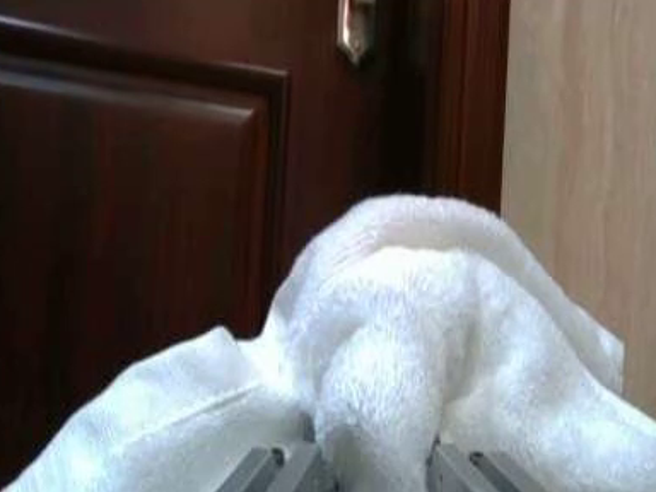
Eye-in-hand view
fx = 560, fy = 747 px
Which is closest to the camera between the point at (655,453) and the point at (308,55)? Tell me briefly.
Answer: Closer: the point at (655,453)
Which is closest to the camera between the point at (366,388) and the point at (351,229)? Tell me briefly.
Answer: Closer: the point at (366,388)
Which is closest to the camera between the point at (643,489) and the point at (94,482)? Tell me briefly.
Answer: Closer: the point at (94,482)
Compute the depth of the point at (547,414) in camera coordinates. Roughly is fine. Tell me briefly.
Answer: I'd say 21 cm.
